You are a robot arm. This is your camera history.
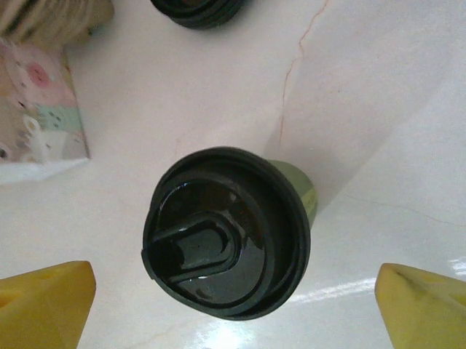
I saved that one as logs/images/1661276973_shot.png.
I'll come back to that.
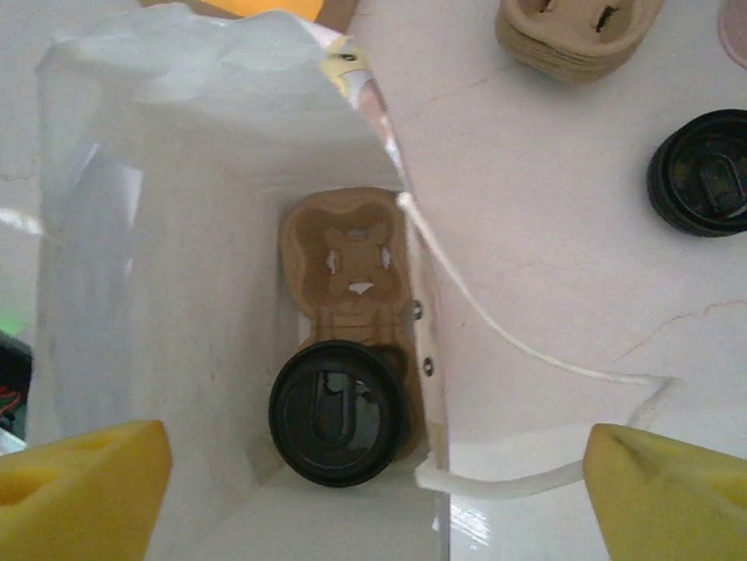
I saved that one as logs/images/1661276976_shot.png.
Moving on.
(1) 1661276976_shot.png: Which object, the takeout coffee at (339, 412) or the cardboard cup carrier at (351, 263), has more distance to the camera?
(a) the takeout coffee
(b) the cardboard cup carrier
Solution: (b)
